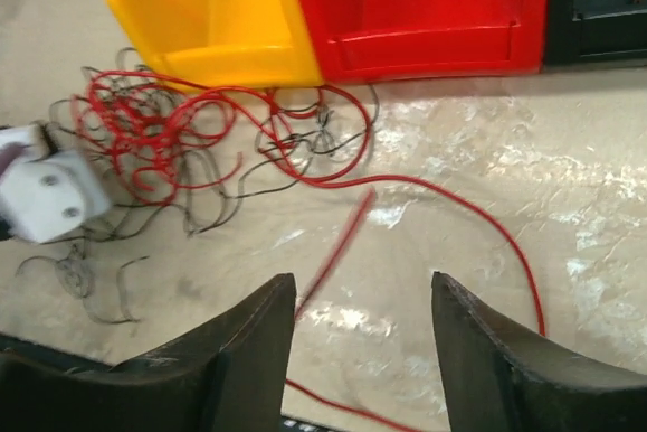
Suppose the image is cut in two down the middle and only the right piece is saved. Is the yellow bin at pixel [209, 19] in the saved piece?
no
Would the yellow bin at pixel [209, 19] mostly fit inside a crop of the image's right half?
no
